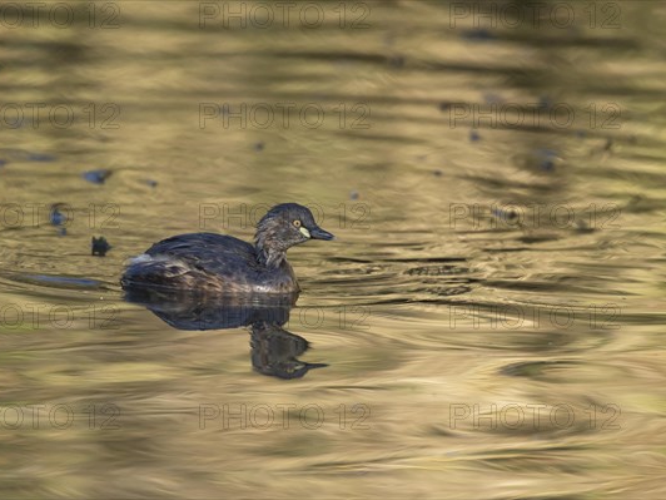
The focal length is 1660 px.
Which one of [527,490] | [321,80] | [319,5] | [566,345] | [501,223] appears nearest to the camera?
[527,490]

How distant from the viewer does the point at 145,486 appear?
8876 mm

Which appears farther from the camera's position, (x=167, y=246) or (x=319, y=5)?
(x=319, y=5)

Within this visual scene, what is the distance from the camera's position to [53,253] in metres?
13.5

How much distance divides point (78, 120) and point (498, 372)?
26.7 ft

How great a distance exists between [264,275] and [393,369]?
2238 millimetres

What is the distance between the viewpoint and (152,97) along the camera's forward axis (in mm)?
19018

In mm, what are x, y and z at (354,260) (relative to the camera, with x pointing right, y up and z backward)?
(181, -83, -13712)

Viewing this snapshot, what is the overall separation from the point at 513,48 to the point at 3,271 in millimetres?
10943

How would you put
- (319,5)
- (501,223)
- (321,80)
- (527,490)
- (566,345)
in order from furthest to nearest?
(319,5) → (321,80) → (501,223) → (566,345) → (527,490)

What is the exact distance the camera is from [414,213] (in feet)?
49.5

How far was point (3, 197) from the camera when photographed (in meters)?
14.9

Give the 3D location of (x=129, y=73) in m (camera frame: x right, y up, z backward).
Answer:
(-2.45, 2.12, -19.92)

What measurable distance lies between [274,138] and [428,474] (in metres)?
8.76

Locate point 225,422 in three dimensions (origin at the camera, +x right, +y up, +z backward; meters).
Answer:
(-0.64, -1.03, -9.88)

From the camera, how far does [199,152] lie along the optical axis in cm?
1687

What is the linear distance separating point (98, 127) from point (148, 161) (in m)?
1.48

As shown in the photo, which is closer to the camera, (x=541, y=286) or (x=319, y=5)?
(x=541, y=286)

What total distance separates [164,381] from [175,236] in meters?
2.75

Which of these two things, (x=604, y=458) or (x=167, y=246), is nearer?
(x=604, y=458)

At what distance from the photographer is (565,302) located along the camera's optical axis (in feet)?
41.7

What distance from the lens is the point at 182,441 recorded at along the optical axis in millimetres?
9549

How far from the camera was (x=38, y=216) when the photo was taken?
14366 millimetres
